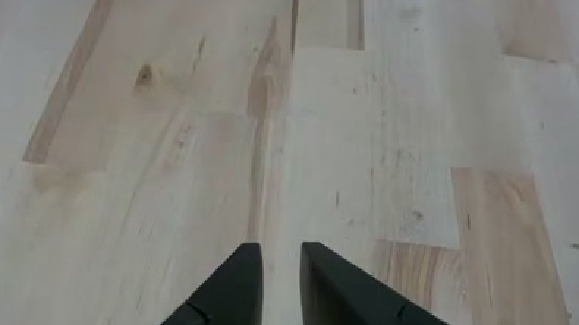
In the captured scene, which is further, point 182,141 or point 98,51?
point 98,51

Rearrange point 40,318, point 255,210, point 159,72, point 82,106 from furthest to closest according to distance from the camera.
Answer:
point 159,72, point 82,106, point 255,210, point 40,318

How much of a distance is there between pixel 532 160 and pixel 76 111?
0.246 metres

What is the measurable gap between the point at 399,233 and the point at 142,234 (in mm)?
120

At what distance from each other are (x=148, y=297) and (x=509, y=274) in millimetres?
162

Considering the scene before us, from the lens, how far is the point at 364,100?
27.7cm

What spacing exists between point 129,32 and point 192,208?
13.1cm

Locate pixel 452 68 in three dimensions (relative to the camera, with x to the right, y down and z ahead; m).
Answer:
(0.097, -0.057, 0.301)

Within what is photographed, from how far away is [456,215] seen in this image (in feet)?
0.787

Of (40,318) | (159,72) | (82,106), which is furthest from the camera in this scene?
(159,72)

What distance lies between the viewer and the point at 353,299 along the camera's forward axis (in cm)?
7.6

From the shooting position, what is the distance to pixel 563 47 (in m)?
0.324

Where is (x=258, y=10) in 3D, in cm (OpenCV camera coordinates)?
(-2.1, -9.8, 31.1)

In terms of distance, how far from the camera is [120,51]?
0.277 meters

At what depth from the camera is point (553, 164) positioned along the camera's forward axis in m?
0.266

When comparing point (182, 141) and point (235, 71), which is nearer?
point (182, 141)

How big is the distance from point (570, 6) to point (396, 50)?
141mm

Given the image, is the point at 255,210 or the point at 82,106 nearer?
the point at 255,210

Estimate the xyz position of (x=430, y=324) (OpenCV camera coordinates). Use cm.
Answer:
(2.0, 2.3, 6.9)

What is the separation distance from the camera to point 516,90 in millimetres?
297

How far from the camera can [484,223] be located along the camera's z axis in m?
0.240

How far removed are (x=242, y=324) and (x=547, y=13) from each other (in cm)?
35.3

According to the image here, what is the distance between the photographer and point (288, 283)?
208 mm
